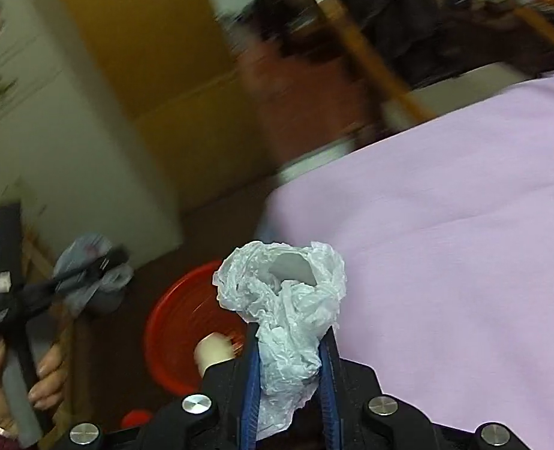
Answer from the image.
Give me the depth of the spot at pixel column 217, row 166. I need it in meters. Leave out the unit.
1.725
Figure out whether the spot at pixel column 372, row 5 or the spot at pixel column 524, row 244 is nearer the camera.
spot at pixel column 524, row 244
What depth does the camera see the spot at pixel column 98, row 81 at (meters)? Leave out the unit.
1.195
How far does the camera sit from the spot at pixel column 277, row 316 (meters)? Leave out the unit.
0.120
